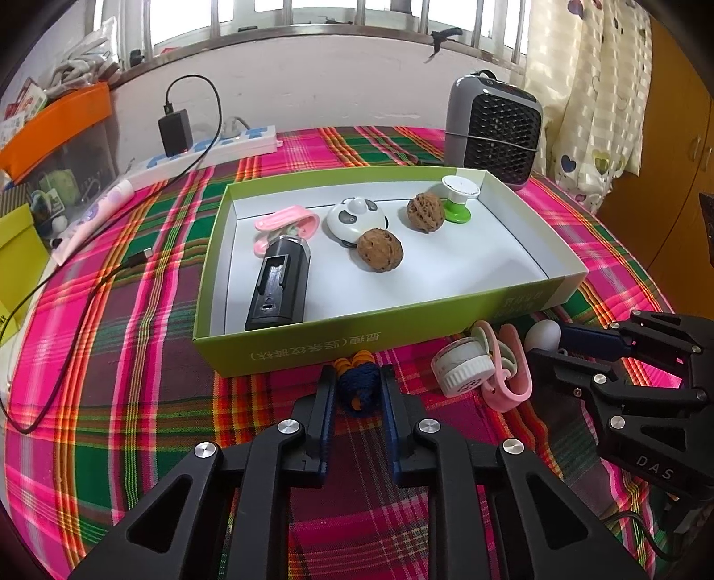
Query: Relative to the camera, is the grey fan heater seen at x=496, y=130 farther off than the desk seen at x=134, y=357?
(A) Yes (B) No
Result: A
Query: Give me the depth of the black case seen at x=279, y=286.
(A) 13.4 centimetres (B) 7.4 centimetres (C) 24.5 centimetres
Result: A
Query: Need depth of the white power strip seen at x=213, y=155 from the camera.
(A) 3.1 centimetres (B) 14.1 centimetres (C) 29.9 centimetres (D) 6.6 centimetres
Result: C
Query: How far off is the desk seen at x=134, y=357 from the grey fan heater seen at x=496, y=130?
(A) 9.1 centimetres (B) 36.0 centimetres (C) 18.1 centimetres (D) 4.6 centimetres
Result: B
